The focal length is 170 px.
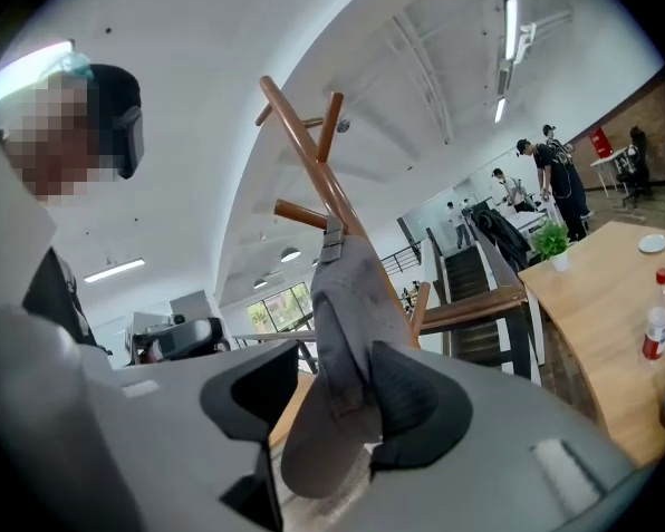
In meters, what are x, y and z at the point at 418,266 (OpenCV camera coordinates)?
(3.775, 0.015, 6.885)

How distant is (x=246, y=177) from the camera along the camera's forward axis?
1061mm

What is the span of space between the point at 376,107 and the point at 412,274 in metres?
6.422

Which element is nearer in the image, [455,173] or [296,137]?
[296,137]

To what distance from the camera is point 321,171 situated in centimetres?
21.2

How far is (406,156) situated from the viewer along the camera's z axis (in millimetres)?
4355

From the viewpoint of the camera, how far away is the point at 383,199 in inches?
241.48

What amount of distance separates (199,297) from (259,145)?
4.546 metres

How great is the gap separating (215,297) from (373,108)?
18.184 feet

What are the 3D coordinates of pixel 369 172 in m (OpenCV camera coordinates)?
(1.099, -2.747, 4.478)

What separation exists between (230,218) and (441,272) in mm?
5613

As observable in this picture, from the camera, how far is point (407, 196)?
6.214 meters

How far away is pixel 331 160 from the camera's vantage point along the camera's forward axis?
3.339 meters

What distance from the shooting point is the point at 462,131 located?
355.7 centimetres

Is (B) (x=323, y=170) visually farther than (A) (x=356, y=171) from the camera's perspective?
No

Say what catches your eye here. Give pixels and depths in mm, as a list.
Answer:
- coat rack (308,165): 216 mm

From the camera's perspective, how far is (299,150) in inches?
8.63
